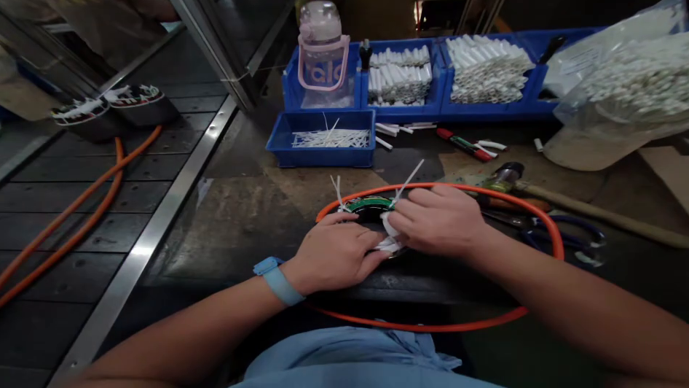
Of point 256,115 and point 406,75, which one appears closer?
point 406,75

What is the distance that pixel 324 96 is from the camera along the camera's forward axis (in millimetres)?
548

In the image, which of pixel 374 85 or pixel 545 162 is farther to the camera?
pixel 374 85

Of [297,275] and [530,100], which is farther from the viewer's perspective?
[530,100]

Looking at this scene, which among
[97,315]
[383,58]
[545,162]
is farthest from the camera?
[383,58]

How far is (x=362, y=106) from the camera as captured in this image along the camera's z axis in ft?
1.631

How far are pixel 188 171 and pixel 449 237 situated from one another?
52.8 cm

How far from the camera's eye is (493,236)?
22.1 cm

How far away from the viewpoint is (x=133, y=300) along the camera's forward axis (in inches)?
12.31

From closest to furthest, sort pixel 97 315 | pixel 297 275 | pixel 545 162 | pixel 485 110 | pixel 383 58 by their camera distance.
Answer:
1. pixel 297 275
2. pixel 97 315
3. pixel 545 162
4. pixel 485 110
5. pixel 383 58

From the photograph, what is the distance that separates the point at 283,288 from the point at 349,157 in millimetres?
325

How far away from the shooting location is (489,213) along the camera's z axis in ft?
1.211

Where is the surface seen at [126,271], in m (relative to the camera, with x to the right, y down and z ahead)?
(-0.356, 0.166, 0.348)

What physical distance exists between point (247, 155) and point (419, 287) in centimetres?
47.5

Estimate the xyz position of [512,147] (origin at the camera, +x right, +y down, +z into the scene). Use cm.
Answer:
(32.3, -11.4, 46.4)

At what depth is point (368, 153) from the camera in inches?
17.57

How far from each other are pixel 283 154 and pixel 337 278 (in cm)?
32.4

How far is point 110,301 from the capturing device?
0.315 m

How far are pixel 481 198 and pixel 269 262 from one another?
34.5cm

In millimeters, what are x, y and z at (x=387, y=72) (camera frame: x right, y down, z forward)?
(88, -326, 520)

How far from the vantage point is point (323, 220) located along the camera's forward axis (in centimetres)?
26.4

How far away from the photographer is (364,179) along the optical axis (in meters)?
0.443

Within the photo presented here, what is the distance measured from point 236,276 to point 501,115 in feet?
2.064
